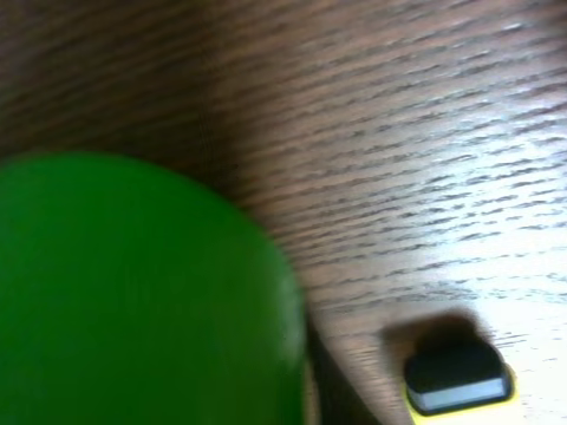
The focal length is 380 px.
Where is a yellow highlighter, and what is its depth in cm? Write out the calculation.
Location: (461, 388)
Opposite edges: (405, 383), (516, 383)
Size in the image = 516 - 405 = 111 px
Actual size ≈ 2.4 cm
Depth = focal length × actual size / size in the image = 380 × 2.4 / 111 = 8.2 cm
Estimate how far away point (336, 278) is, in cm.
8.5
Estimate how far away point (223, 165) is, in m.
0.071
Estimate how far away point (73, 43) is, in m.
0.061
